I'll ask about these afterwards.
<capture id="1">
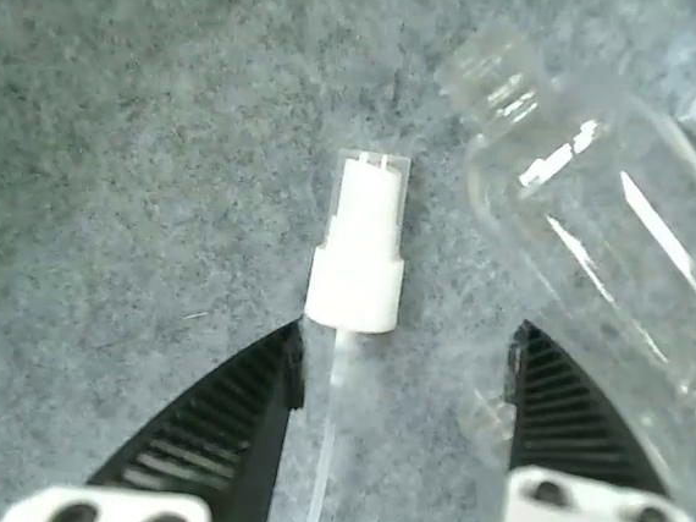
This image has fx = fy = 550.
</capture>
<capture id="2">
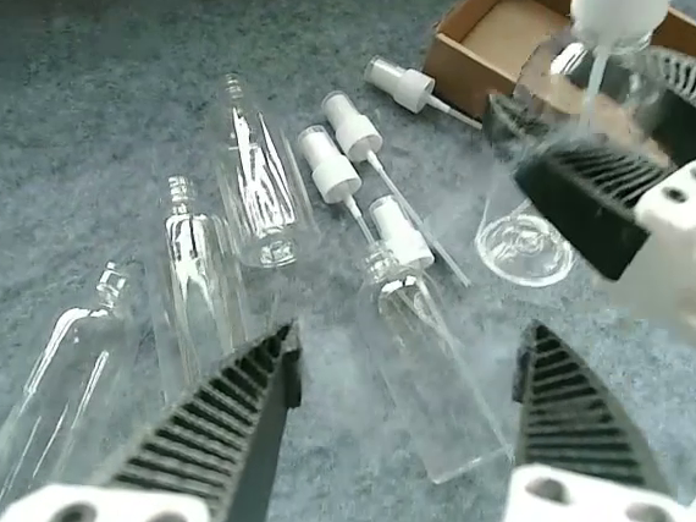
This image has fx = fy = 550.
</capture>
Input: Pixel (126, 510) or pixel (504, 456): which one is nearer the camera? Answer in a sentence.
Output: Pixel (126, 510) is nearer.
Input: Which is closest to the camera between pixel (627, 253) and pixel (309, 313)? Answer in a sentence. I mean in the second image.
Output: That's pixel (627, 253).
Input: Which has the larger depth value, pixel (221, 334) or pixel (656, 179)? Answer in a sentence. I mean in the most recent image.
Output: Pixel (221, 334) is farther.
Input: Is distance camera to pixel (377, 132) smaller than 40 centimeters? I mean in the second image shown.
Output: yes
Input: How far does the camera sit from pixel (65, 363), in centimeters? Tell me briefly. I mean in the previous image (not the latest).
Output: 17.0 centimeters or so.
